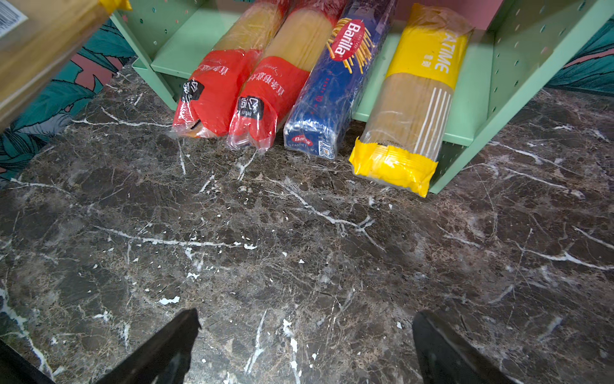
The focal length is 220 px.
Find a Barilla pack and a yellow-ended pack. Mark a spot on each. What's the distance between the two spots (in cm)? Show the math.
Barilla pack: at (316, 125), depth ~ 21.3 cm
Yellow-ended pack: at (397, 147), depth ~ 20.0 cm
Gap in the image plane ~ 7.8 cm
Depth gap = 21.3 - 20.0 = 1.3 cm
Straight-line distance = sqrt(gap in the image plane**2 + depth gap**2) = sqrt(7.8**2 + 1.3**2) = 7.9 cm
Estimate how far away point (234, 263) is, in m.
0.334
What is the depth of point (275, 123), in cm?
25.0
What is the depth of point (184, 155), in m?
0.435
